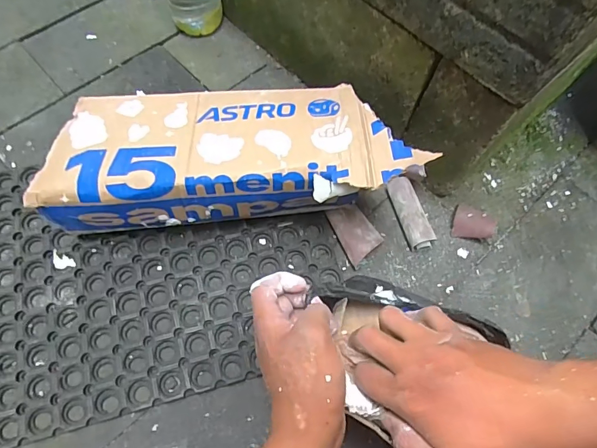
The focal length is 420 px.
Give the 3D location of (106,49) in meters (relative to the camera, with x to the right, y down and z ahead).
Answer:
(-0.316, -0.286, 0.695)

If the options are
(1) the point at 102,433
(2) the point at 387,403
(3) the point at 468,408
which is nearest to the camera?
(3) the point at 468,408

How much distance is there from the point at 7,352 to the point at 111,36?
20.09 inches

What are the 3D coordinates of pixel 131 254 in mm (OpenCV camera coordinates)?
(-218, 40, 551)

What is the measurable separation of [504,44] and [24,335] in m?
0.609

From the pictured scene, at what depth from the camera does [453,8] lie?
1.329 ft

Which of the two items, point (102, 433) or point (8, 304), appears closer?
point (102, 433)

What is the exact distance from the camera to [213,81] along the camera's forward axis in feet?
2.222

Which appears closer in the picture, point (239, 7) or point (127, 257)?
point (127, 257)

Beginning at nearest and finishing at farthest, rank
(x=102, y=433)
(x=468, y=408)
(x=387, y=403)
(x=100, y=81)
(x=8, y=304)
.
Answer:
1. (x=468, y=408)
2. (x=387, y=403)
3. (x=102, y=433)
4. (x=8, y=304)
5. (x=100, y=81)

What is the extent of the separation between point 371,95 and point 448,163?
0.454 feet

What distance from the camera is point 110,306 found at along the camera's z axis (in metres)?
0.524

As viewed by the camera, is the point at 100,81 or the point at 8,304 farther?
the point at 100,81

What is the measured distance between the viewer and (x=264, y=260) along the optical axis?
557 mm

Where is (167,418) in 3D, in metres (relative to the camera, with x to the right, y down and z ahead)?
(-0.149, 0.220, 0.480)

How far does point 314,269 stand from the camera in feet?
1.817

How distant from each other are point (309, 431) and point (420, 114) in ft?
1.329

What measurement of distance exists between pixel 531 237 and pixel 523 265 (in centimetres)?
4.9

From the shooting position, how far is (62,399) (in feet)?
1.567

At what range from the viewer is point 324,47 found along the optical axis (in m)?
0.590

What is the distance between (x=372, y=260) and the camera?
1.888 ft

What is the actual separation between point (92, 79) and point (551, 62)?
2.069 ft

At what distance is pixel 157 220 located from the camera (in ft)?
1.665
